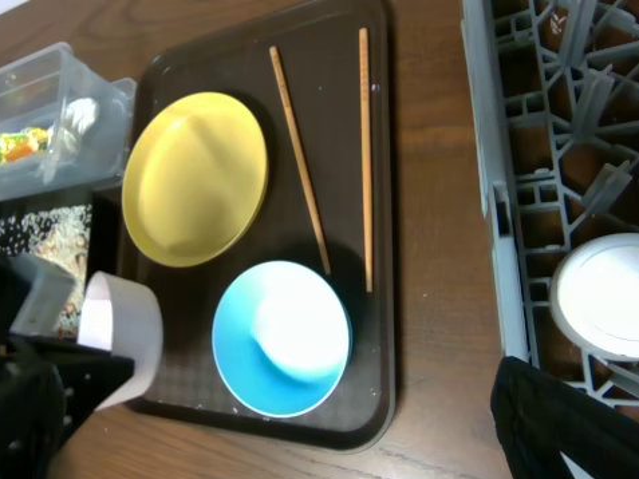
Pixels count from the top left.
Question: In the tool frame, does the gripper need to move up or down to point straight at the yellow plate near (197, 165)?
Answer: down

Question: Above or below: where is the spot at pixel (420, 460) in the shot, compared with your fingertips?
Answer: below

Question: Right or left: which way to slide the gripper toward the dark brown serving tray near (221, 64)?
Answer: left

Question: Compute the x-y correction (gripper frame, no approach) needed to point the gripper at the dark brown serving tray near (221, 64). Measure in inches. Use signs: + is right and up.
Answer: [-2, 2]

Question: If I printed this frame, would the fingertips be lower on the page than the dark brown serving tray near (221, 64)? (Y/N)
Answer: Y

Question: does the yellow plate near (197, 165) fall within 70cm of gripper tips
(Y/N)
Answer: Y

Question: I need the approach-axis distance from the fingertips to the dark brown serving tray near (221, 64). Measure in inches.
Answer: 17

